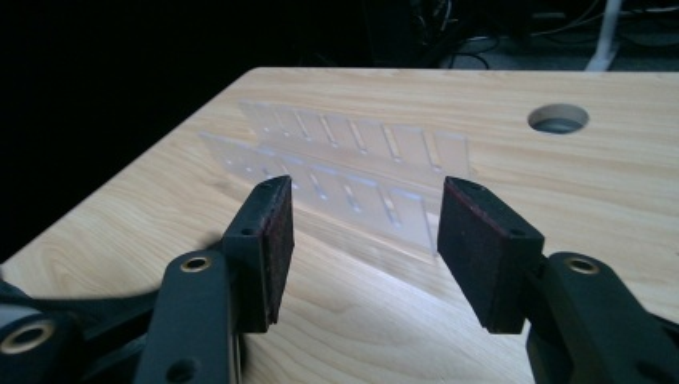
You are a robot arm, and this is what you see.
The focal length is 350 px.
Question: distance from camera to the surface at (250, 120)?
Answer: 46.2 centimetres

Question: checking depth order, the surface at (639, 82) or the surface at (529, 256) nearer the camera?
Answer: The surface at (529, 256)

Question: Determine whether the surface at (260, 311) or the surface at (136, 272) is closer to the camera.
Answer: The surface at (260, 311)

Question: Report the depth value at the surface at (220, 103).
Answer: 60.8 centimetres

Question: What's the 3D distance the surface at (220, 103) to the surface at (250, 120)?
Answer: 18.3 centimetres

